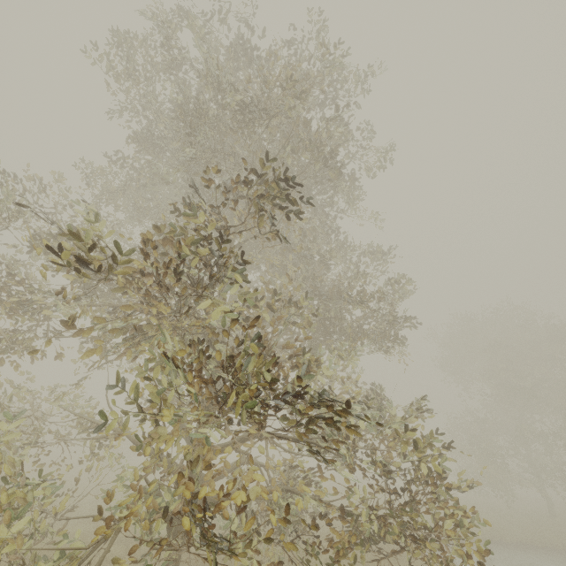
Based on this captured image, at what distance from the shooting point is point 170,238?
3852mm

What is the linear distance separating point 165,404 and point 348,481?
12.4ft

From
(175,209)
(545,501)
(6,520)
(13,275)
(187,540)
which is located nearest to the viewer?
(6,520)

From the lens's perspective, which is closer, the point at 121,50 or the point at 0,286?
the point at 0,286

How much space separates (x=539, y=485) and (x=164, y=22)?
33634 millimetres

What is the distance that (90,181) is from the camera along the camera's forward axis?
7594mm

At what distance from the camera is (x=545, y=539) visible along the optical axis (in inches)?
656

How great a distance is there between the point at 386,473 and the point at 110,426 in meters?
4.22

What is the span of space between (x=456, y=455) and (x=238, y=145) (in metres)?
32.5

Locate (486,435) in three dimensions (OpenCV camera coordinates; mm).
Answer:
(17456, 13064, 24234)

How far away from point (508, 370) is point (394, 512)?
23299 millimetres

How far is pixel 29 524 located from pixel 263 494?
354 cm

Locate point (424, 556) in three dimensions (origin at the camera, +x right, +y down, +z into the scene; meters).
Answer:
(2.43, 4.72, 4.88)

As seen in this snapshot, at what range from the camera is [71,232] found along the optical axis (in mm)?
2438

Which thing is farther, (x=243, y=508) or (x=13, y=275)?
(x=13, y=275)

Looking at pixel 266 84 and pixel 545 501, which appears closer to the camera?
pixel 266 84

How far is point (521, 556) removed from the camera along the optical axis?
46.6 feet

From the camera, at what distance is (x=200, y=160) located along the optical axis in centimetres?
688

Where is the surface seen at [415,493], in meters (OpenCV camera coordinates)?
(2.40, 3.83, 5.14)

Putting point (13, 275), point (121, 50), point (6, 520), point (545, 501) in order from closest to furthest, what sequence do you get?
point (6, 520)
point (13, 275)
point (121, 50)
point (545, 501)

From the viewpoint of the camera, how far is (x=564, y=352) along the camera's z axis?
23469 mm

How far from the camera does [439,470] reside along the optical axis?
153 inches
